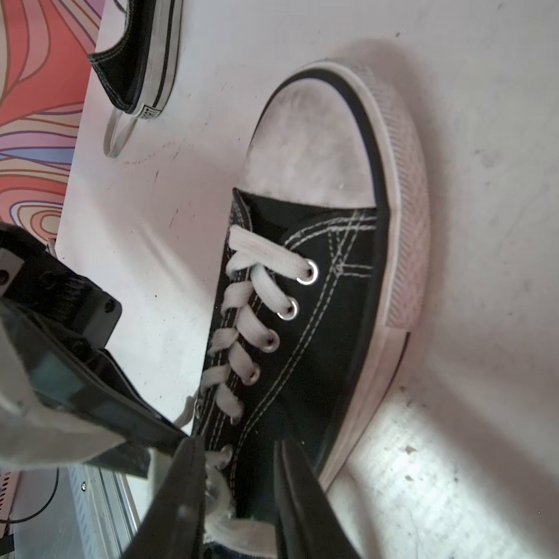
(1) What distance lies between the sneaker at (x=134, y=68) and the tips of the gripper (millimetres)? Leave out the unit.
Solution: 290
